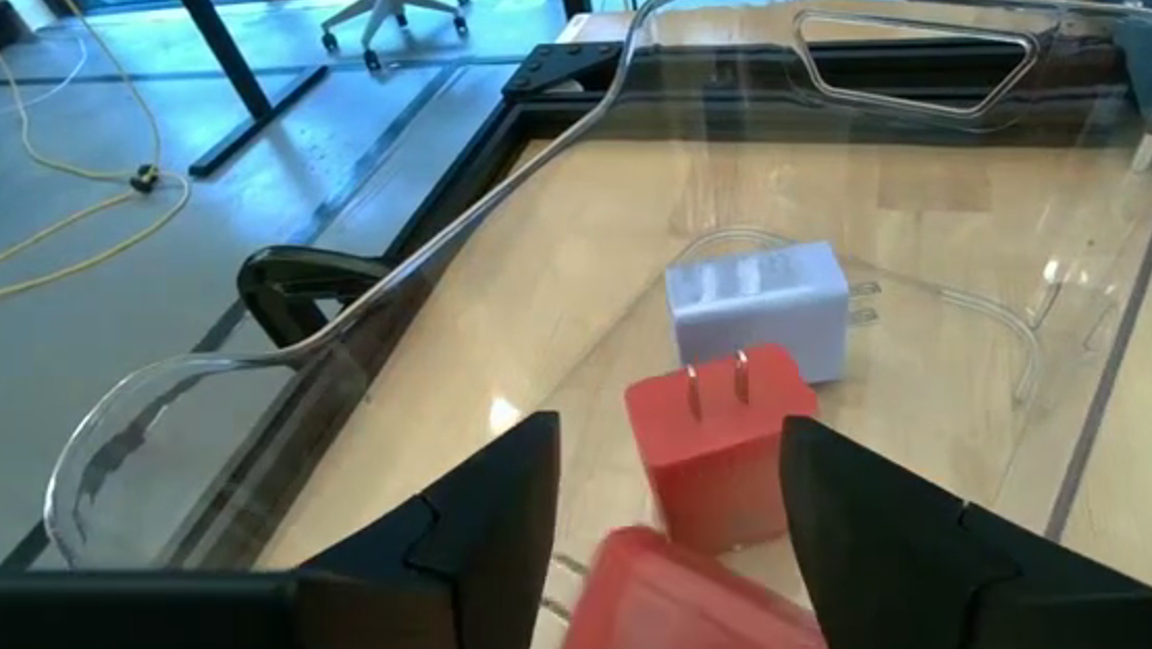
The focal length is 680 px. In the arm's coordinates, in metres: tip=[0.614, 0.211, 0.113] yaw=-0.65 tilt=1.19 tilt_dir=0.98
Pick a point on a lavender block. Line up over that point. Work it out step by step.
Lavender block: pixel (760, 302)
Spot straight below the gripper: (702, 638)
Offset right in the image ≈ 0.029 m
Offset up in the image ≈ 0.090 m
Image right, in the arm's axes = (cos(yaw), sin(yaw)) = (cos(-0.65), sin(-0.65)) = (0.796, -0.605)
Image up, in the arm's axes = (-sin(yaw), cos(yaw)) = (0.605, 0.796)
Move = offset right * image right + offset up * image up = 0.029 * (0.796, -0.605) + 0.090 * (0.605, 0.796) = (0.078, 0.054) m
New position = tip + move = (0.614, 0.211) + (0.078, 0.054) = (0.692, 0.265) m
Length of the move = sqrt(0.078^2 + 0.054^2) = 0.095 m
Lined up before moving (within 0.02 m)? 0.095 >= 0.02, so no
